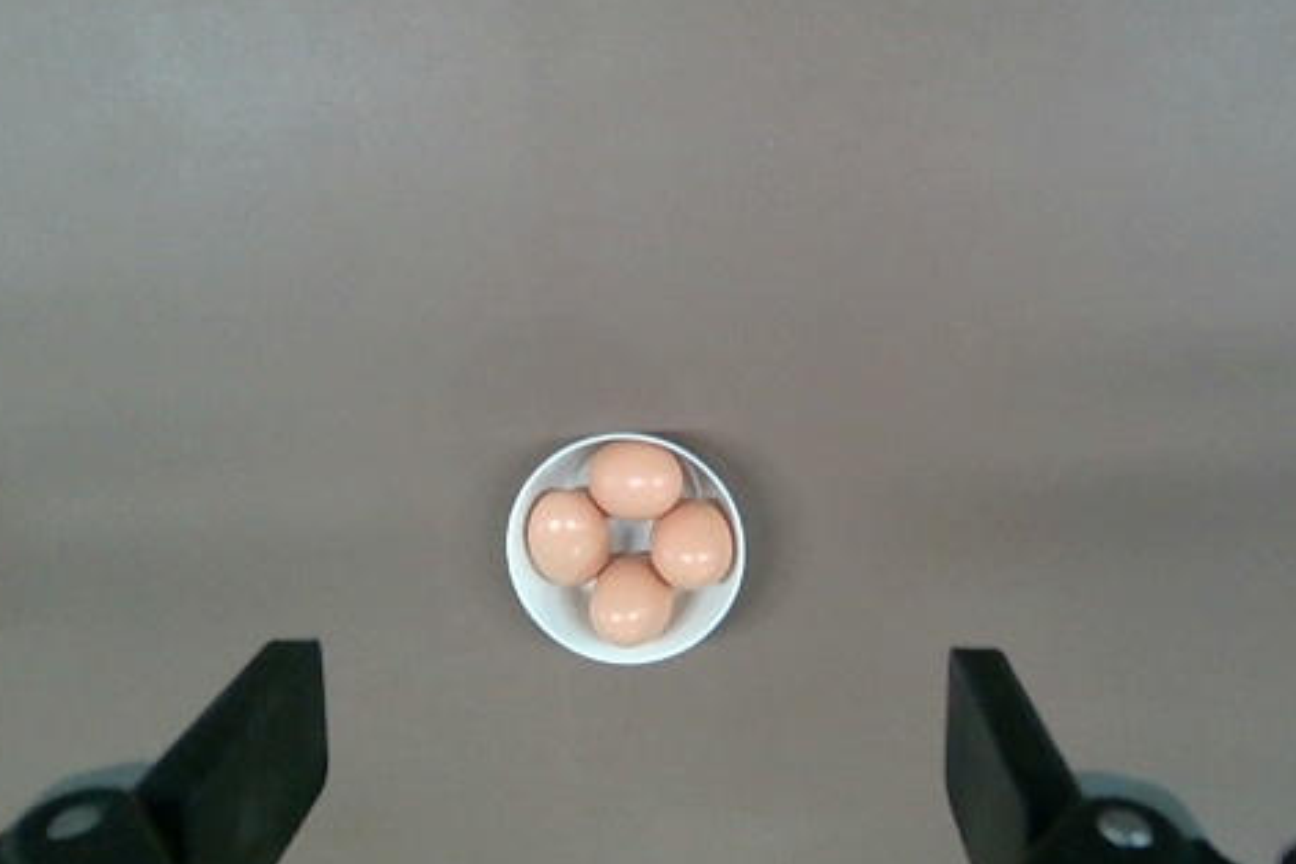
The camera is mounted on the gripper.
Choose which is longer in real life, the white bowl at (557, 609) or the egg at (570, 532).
white bowl
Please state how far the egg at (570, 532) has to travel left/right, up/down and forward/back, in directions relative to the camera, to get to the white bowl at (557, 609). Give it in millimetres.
9 to the left / 43 down / 13 forward
